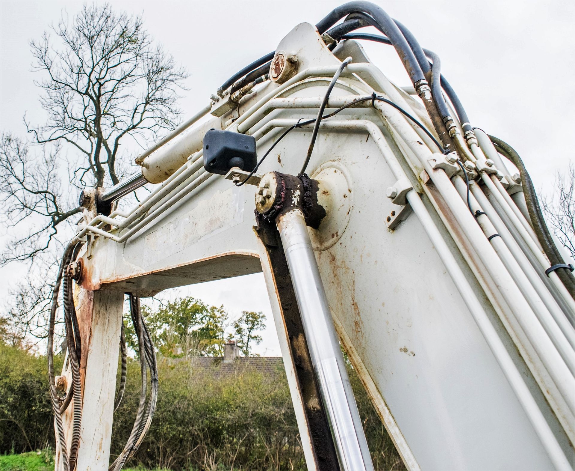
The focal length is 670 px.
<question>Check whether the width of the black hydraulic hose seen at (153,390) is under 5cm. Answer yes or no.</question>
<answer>yes</answer>
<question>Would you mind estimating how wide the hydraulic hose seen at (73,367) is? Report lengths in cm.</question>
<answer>about 2cm</answer>
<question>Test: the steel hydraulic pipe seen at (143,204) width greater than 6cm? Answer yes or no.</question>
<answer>no</answer>
